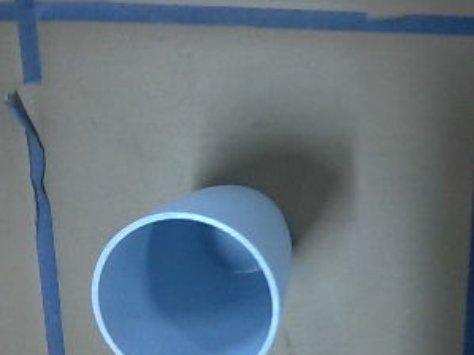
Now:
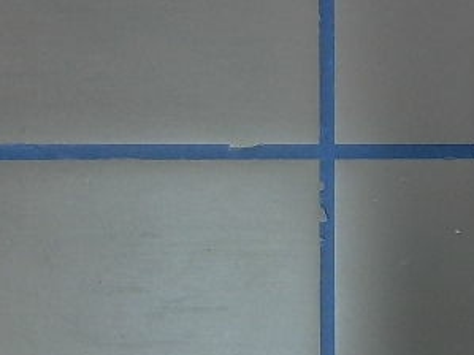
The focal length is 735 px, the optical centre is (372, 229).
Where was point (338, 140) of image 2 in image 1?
out of view
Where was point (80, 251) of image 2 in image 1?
[177, 140]
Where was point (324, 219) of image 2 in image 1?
out of view
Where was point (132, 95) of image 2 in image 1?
out of view
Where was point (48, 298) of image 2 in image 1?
[138, 196]
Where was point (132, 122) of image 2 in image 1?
out of view
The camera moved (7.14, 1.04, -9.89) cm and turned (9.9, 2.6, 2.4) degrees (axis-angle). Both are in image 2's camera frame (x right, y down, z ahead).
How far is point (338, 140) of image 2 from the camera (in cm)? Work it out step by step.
Same point in image 1: out of view, so can't triangulate
Depth by eye ≈ 48.3 cm
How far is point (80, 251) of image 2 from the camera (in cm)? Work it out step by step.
Same point in image 1: (177, 140)
Lens distortion: small
With the camera's turn undone = (177, 140) rotated by (-9.9, -2.6, -2.4) degrees = (141, 276)
Disparity in x = 141 − 80 = 61 px
Pixels from centre = 141 − 372 = -231 px
Depth = (focal length × move right − pixels from centre × move ahead) / disparity = (735 × 7.14 − (-231) × (-9.89)) / 61 = (5247.9 − 2284.59) / 61 = 2963.31 / 61 = 48.6 cm
